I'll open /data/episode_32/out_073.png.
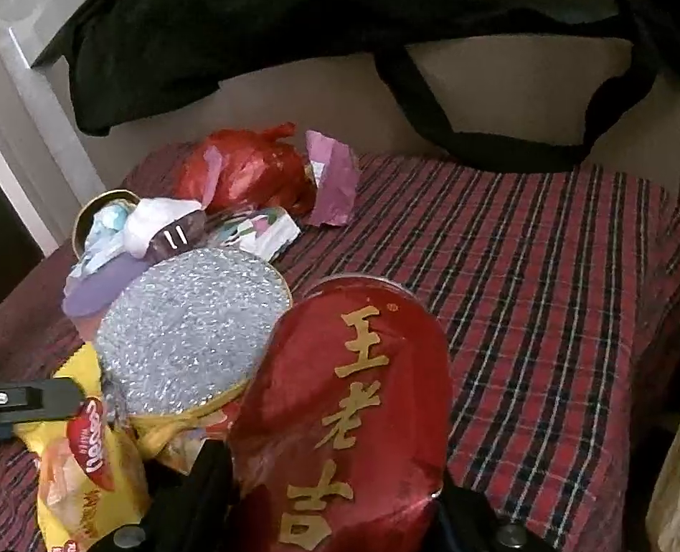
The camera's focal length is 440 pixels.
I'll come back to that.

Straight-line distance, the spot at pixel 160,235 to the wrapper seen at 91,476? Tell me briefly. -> It comes to 0.156 m.
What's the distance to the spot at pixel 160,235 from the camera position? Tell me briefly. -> Close to 0.254 m.
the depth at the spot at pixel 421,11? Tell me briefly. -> About 0.260 m from the camera.
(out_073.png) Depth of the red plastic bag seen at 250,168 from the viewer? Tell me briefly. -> Depth: 0.294 m.
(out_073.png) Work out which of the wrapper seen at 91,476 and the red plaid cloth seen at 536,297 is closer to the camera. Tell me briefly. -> The wrapper is closer to the camera.
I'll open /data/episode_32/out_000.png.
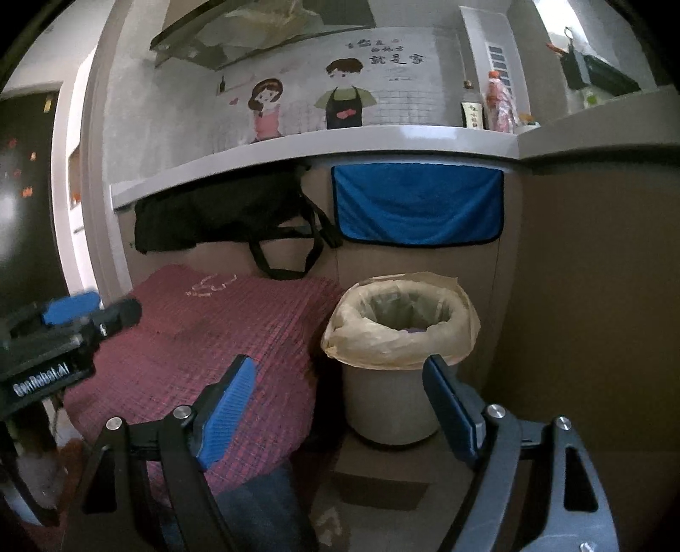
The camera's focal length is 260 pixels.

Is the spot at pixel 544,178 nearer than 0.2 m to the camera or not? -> No
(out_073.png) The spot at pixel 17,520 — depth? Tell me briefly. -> Around 0.163 m.
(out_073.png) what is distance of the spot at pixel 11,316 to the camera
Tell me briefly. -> Depth: 0.375 m.
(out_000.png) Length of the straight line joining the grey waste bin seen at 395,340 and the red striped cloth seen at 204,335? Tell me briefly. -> 0.306 m
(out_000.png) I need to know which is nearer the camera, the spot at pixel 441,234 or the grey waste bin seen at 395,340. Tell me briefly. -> The grey waste bin seen at 395,340 is the nearer one.
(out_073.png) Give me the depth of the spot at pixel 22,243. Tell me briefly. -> About 1.797 m.
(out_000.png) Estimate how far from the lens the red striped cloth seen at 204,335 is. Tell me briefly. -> Around 0.392 m.
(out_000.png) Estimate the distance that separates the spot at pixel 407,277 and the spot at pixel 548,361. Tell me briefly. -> Estimated: 0.339 m.
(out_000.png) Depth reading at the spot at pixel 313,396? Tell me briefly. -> About 0.429 m from the camera.
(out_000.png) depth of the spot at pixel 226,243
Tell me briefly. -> Roughly 0.657 m.
